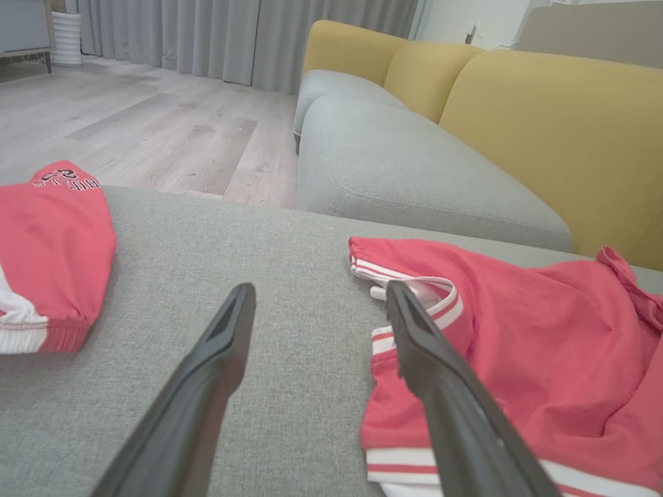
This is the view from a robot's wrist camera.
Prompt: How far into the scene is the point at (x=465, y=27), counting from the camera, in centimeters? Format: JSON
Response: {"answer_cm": 220.7}

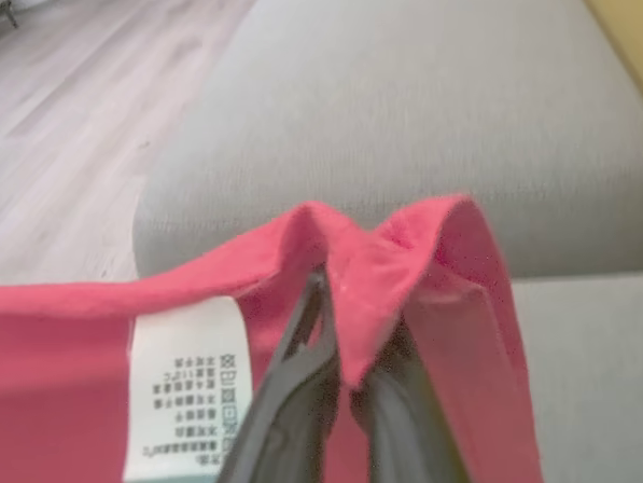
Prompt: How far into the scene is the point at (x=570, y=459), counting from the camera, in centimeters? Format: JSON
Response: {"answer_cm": 24.4}

